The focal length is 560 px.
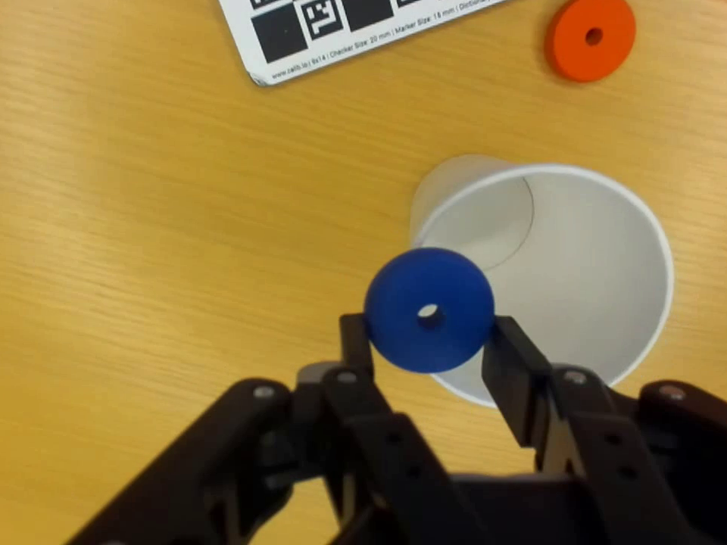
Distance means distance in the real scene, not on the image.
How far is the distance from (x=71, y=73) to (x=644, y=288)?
0.261 meters

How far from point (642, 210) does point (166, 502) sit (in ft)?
0.520

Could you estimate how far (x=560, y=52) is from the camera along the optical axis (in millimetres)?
250

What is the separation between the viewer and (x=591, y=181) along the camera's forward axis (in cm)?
17.9

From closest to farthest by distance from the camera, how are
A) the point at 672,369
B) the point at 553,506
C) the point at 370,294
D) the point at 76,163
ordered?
the point at 553,506 < the point at 370,294 < the point at 76,163 < the point at 672,369

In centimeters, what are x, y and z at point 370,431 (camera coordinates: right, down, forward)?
(0.1, 2.8, 9.9)

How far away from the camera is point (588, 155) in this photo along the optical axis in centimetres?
27.7

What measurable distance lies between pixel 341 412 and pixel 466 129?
0.195m

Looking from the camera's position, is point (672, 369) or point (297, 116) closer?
point (297, 116)

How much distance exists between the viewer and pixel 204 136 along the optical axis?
26.7 cm

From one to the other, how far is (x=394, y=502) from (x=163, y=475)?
39 millimetres

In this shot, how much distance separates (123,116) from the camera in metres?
0.262

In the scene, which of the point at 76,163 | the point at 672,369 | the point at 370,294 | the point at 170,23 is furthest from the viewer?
the point at 672,369

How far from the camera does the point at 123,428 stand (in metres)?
0.327

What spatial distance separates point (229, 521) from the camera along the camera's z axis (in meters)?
0.097

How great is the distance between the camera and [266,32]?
9.72 inches

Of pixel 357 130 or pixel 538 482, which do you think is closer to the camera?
pixel 538 482

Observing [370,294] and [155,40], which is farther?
[155,40]

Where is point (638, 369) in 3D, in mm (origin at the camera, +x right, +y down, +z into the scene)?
(152, 54, 320)

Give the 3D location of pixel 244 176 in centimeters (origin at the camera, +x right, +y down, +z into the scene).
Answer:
(-6.0, -4.8, 27.5)

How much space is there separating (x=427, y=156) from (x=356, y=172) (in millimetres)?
36

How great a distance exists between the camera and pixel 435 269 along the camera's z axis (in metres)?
0.158
